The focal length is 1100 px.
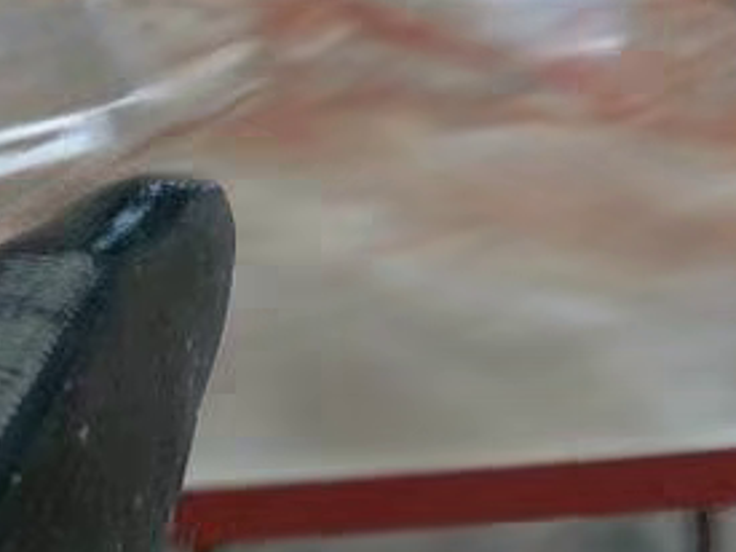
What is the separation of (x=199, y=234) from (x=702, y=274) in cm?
20.8

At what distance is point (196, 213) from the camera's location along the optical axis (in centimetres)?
9.7

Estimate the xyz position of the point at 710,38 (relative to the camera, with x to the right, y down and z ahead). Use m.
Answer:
(0.134, -0.092, 0.403)

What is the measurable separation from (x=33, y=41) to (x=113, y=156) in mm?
130

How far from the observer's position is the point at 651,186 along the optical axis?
317 millimetres

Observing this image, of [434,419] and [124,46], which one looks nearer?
[434,419]

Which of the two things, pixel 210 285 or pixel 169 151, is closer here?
pixel 210 285

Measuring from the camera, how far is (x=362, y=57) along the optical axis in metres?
0.423

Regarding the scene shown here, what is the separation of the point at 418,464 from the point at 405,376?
0.029m

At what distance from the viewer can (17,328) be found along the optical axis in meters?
0.072

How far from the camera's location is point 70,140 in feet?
1.265

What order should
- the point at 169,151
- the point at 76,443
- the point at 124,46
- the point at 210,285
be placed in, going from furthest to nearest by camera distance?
the point at 124,46 → the point at 169,151 → the point at 210,285 → the point at 76,443

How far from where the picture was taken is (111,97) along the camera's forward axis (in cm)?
41.4

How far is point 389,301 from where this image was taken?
0.286 m

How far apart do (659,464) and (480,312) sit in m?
0.067

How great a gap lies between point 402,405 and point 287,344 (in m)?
0.038

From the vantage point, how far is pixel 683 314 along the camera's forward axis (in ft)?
0.874

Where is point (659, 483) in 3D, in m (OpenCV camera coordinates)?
(0.060, 0.043, 0.225)

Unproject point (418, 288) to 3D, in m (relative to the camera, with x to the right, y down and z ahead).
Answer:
(0.014, 0.003, 0.289)

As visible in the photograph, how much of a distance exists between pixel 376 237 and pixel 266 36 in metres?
0.174

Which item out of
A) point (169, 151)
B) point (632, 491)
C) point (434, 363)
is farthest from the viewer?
point (169, 151)

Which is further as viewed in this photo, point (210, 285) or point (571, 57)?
point (571, 57)

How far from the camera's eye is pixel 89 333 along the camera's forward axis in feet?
0.238
